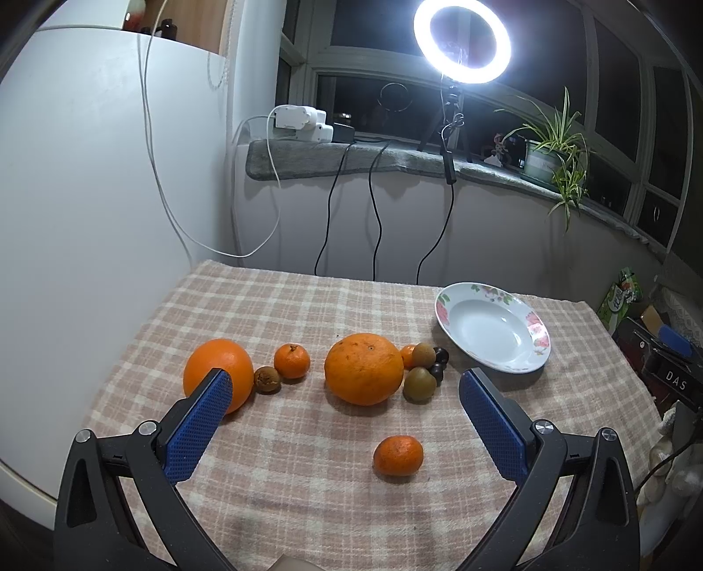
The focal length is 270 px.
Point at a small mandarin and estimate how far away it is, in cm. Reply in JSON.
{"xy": [291, 360], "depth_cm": 25.5}
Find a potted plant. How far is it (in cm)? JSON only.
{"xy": [553, 149], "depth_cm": 44.8}
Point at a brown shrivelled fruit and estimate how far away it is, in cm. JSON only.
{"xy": [266, 380], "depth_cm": 24.1}
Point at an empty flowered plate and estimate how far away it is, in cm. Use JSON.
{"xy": [491, 332], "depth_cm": 34.0}
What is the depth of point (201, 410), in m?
0.078
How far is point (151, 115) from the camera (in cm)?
22.7
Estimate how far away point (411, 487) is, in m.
0.177
